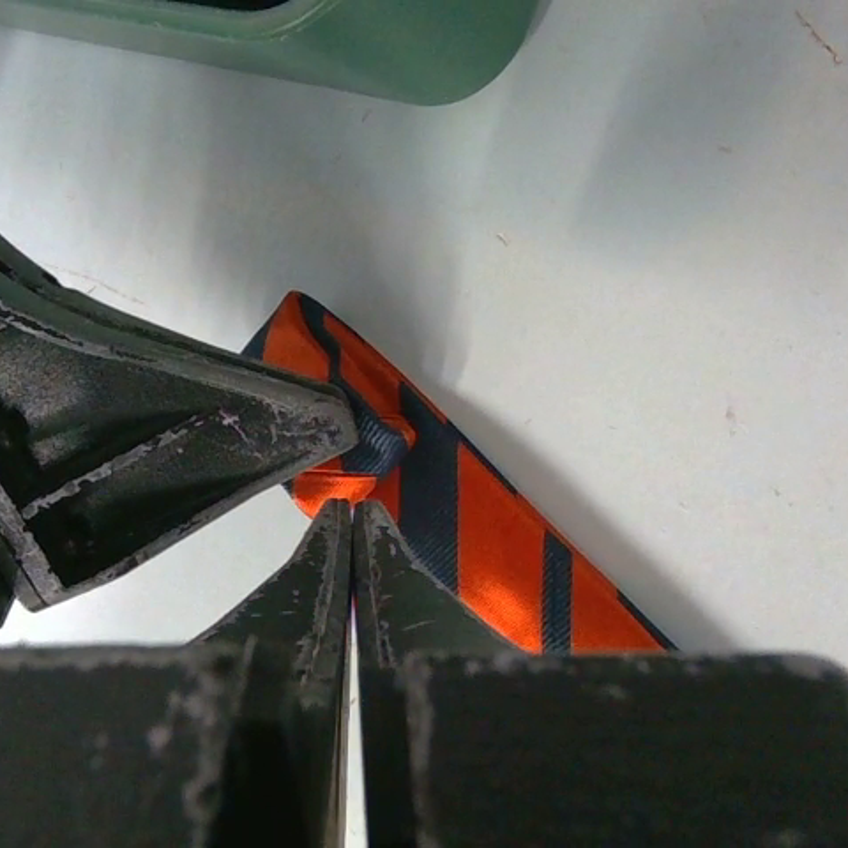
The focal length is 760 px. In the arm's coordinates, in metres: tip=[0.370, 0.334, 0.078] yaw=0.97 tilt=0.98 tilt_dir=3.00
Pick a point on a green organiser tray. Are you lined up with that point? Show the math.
Green organiser tray: at (417, 52)
Going straight down, the gripper lands at: (482, 482)
Error right in the picture: about 0.002 m
Error up in the picture: about 0.097 m
Picture right, in the arm's axes = (cos(yaw), sin(yaw)) = (cos(0.97), sin(0.97)) = (0.565, 0.825)
Picture up, in the arm's axes = (-sin(yaw), cos(yaw)) = (-0.825, 0.565)
Move = error right * picture right + error up * picture up = 0.002 * (0.565, 0.825) + 0.097 * (-0.825, 0.565) = (-0.079, 0.056) m
Goal = tip + move = (0.370, 0.334) + (-0.079, 0.056) = (0.291, 0.390) m
Length of the move = sqrt((-0.079)^2 + 0.056^2) = 0.097 m
Lined up (within 0.02 m)? 0.097 >= 0.02, so no
